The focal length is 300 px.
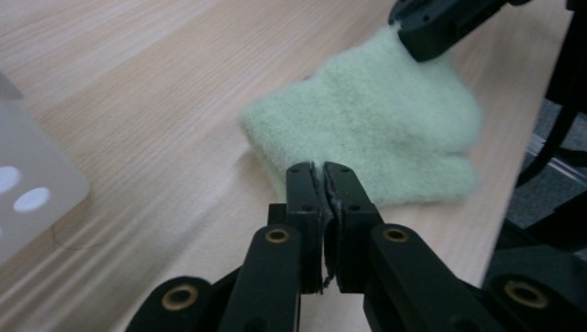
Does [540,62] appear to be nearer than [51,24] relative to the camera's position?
No

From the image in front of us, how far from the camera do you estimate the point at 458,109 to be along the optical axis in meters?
0.14

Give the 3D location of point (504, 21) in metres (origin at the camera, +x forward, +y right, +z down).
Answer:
(0.216, 0.153, -0.105)

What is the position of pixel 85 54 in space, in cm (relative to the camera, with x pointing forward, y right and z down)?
(14.2, -10.0, -5.3)

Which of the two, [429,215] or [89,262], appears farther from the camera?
[429,215]

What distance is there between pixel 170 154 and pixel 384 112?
9.1 cm

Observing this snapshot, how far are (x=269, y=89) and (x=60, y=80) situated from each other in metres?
0.09

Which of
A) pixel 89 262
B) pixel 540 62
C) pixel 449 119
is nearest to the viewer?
pixel 89 262

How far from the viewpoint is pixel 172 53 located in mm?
152

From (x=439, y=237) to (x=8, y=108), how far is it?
150 mm

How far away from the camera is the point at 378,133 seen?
0.391 feet

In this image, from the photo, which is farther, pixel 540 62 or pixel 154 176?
pixel 540 62

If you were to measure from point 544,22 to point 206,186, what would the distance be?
0.27 metres

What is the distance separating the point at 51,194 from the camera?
0.307ft

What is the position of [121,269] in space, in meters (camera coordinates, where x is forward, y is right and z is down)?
(0.105, -0.061, 0.036)

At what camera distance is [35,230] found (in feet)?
0.32

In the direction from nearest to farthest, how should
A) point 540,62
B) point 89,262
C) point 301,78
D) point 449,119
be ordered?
point 89,262, point 449,119, point 301,78, point 540,62

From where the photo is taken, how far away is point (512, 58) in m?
0.20

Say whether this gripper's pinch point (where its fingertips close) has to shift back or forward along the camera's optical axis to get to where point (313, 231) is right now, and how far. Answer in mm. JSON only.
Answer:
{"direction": "back", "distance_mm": 44}

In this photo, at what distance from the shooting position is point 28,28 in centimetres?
14.3

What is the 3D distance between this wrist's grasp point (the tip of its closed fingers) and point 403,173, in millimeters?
36

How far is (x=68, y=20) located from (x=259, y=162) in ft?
0.40

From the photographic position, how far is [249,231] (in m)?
0.12

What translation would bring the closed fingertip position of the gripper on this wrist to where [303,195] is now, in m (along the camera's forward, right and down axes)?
(-0.037, -0.007, 0.000)

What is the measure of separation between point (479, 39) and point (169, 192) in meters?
0.22

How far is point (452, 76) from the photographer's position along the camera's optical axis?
14.0 cm

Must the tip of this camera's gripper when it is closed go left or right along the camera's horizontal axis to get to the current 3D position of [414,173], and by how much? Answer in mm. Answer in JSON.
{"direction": "right", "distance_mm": 41}
